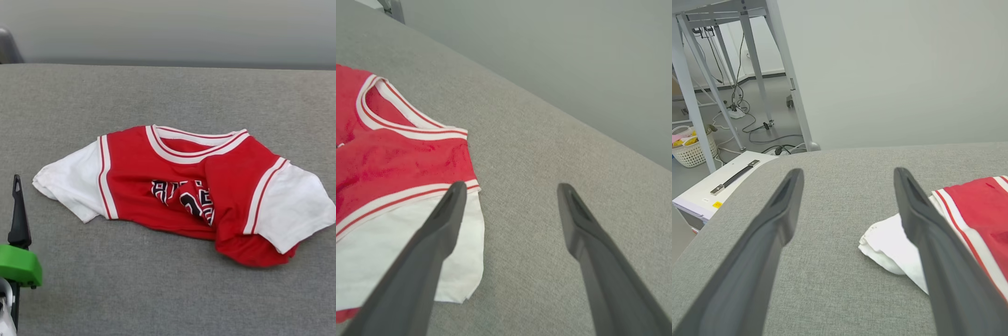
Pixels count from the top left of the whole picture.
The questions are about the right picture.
> I want to know how far the spot at pixel 709,110 is from the camera.
2134 mm.
> So how far away from us is the spot at pixel 927,170 in this picture?
346 mm.
> Is the spot at pixel 919,58 nearer the camera than the laundry basket at pixel 689,148 is?
Yep.
> For this image, determine the depth of the spot at pixel 801,239.
280 mm.
> Which of the spot at pixel 820,245 and the spot at pixel 993,80 is at the greater distance from the camera?
The spot at pixel 993,80.
